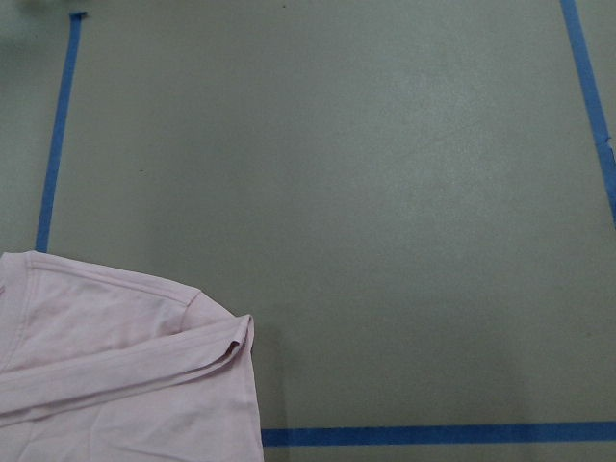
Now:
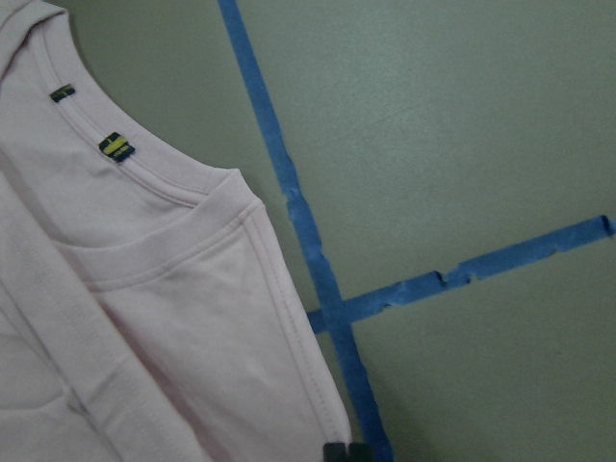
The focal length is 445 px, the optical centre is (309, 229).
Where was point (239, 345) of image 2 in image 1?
out of view
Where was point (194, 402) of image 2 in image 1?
out of view
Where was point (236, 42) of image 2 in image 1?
[46, 211]
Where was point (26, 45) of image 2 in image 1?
out of view
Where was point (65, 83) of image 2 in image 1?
out of view
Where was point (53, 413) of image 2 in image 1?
out of view
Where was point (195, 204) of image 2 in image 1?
out of view
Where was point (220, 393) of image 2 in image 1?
out of view
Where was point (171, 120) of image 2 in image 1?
out of view
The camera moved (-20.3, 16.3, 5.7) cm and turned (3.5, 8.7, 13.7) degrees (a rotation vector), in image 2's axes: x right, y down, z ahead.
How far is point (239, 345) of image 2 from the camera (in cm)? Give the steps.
Match in image 1: out of view, so can't triangulate
Depth by eye ≈ 19.7 cm
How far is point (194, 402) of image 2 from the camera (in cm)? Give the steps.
Match in image 1: out of view, so can't triangulate
Depth by eye ≈ 19.1 cm
